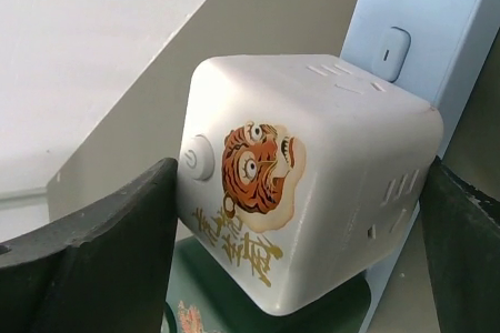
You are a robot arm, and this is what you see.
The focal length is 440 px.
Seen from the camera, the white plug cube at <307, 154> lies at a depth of 9.6 cm.
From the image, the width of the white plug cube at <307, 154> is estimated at 7.3 cm.
